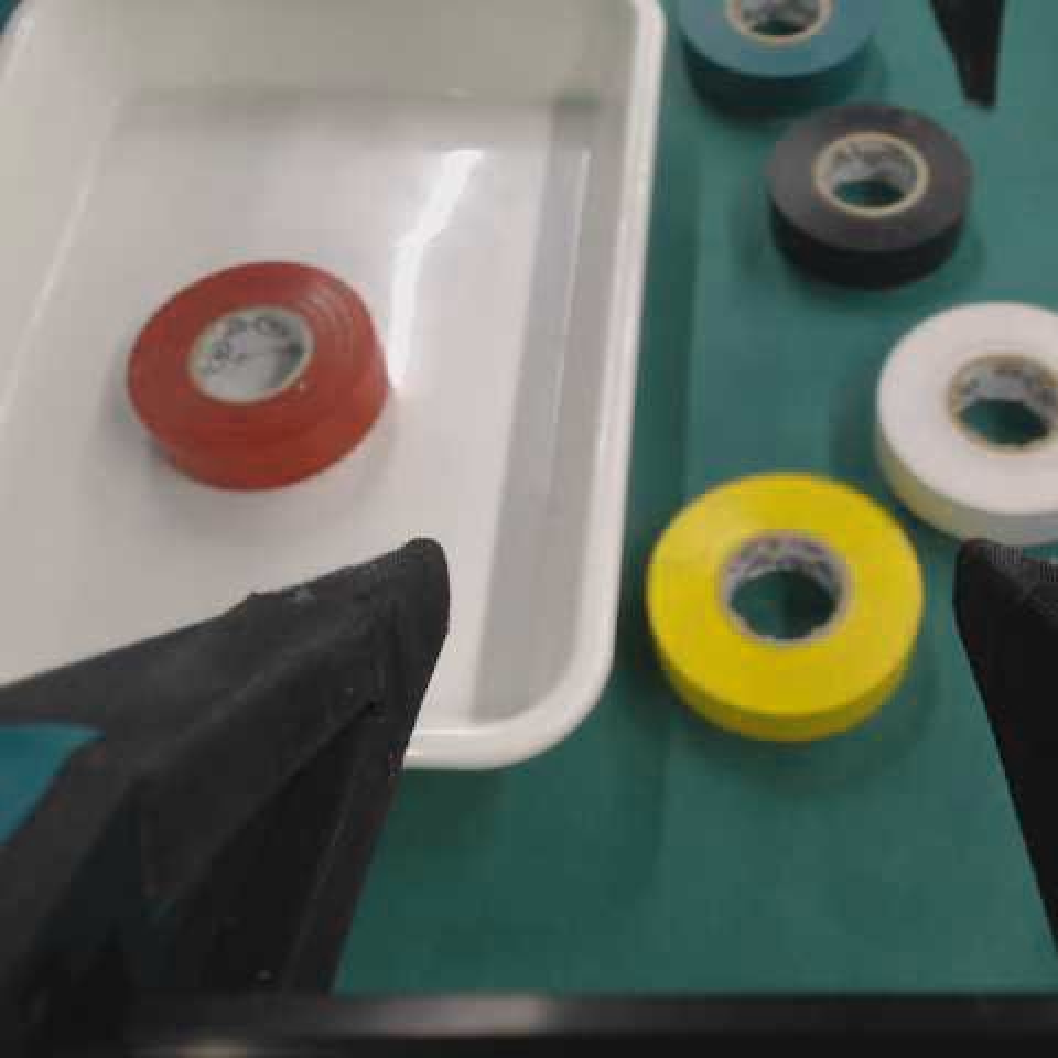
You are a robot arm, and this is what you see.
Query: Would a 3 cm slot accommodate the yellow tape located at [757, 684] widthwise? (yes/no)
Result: no
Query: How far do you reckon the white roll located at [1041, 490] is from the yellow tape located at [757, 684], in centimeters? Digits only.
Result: 10
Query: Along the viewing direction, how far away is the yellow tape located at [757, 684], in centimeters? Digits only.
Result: 37
